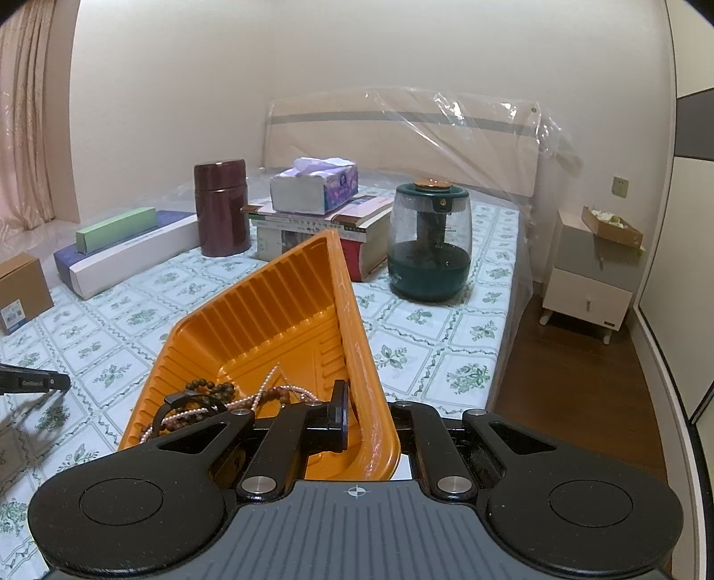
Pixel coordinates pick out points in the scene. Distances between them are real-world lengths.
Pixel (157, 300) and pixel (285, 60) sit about 1849 millimeters from each other.
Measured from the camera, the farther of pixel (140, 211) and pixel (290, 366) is pixel (140, 211).
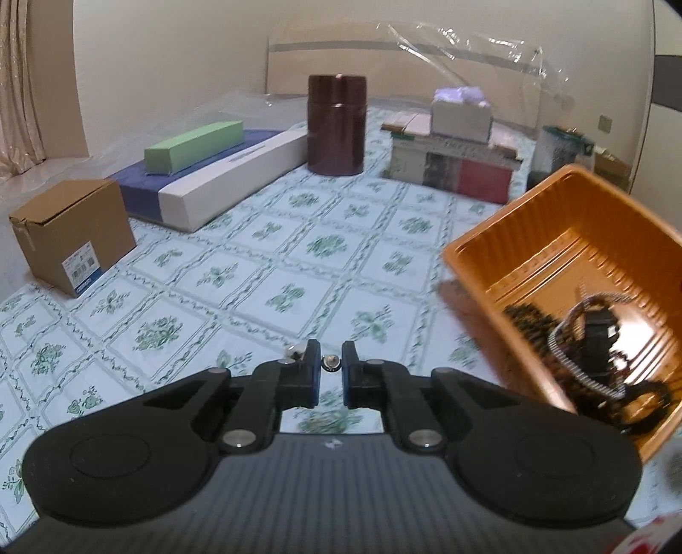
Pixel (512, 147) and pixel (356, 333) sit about 415 millimeters from each other.
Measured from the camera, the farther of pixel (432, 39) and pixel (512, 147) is pixel (432, 39).
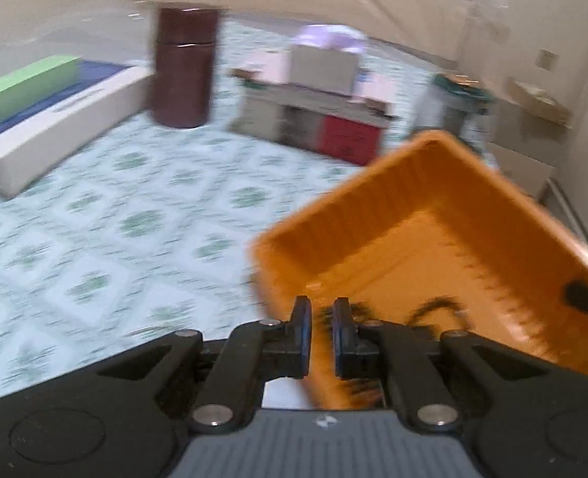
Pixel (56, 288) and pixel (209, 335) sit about 149 millimeters from each other.
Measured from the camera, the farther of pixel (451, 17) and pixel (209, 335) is pixel (451, 17).
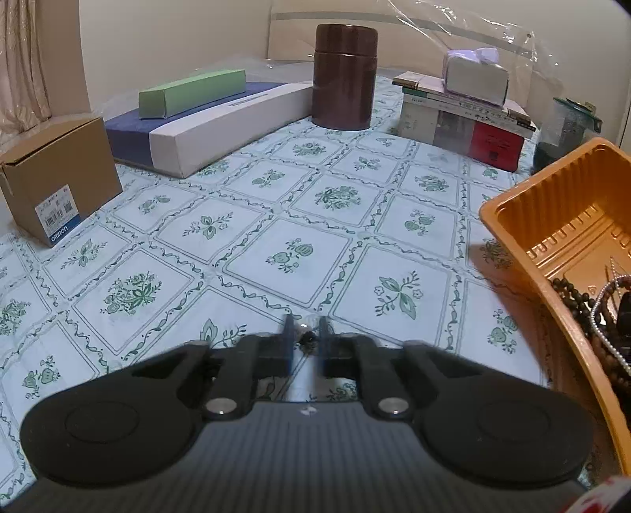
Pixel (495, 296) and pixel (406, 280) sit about 76 millimeters from each other.
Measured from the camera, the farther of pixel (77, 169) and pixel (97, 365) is pixel (77, 169).
